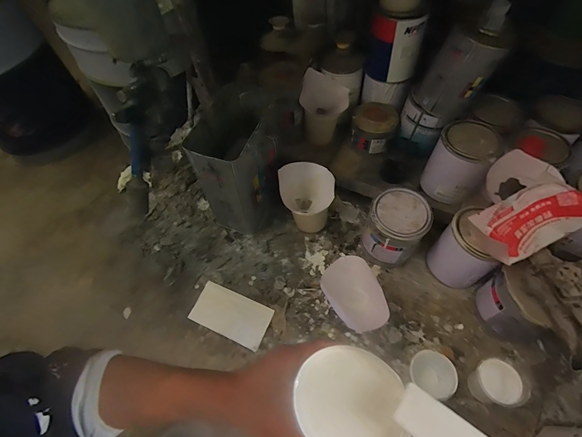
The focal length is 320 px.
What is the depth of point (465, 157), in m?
0.580
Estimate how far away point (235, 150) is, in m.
0.594
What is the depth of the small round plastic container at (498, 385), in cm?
50.5
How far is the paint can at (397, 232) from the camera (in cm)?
62.1
